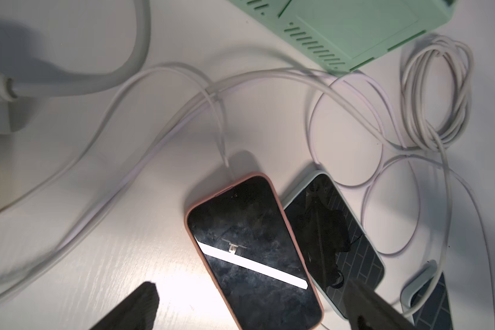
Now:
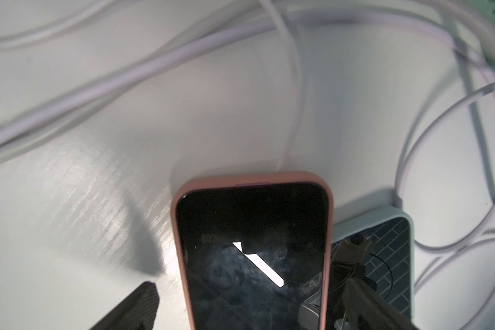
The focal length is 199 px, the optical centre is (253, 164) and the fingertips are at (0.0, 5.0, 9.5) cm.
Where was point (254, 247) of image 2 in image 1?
[240, 226]
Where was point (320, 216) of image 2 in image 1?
[269, 192]
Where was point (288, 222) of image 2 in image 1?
[252, 203]
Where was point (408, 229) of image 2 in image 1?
[329, 178]
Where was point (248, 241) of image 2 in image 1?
[234, 223]
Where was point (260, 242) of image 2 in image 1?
[242, 221]
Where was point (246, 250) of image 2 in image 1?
[235, 231]
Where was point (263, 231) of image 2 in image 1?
[240, 214]
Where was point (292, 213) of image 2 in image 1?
[252, 196]
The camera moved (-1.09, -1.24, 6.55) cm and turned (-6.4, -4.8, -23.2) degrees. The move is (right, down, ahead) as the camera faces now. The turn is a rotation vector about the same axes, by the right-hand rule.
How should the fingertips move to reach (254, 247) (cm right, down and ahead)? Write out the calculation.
In image 1: (240, 226)
Lens distortion: small
Corrected for the turn = (240, 226) rotated by (6.4, 4.8, 23.2) degrees = (238, 196)
Disparity in y = 196 - 247 = -51 px
Pixels from centre = 196 - 164 = 32 px
Depth = (focal length · move down - pixels from centre · move ahead) / disparity = (199 · (-1.24) - 32 · 6.55) / (-51) = (-246.76 - 209.6) / (-51) = -456.36 / (-51) = 8.9 cm
Right of the camera ≈ 0.1 cm
Down from the camera ≈ 3.5 cm
From the fingertips = (right, down, depth) - fingertips = (0.1, 3.5, 8.9) - (0.0, 5.0, 9.5) = (0.1, -1.5, -0.6) cm
Between the fingers? maybe
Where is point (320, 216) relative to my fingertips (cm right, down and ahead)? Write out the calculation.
In image 1: (269, 192)
Lens distortion: small
Corrected for the turn = (269, 192) rotated by (6.4, 4.8, 23.2) degrees = (277, 178)
Disparity in x = 277 - 320 = -43 px
Pixels from centre = 277 - 253 = 24 px
Depth = (focal length · move right - pixels from centre · move ahead) / disparity = (199 · (-1.09) - 24 · 6.55) / (-43) = (-216.91 - 157.2) / (-43) = -374.11 / (-43) = 8.7 cm
Right of the camera ≈ 2.9 cm
Down from the camera ≈ 2.1 cm
From the fingertips = (right, down, depth) - fingertips = (2.9, 2.1, 8.7) - (0.0, 5.0, 9.5) = (2.9, -2.9, -0.8) cm
Between the fingers? no
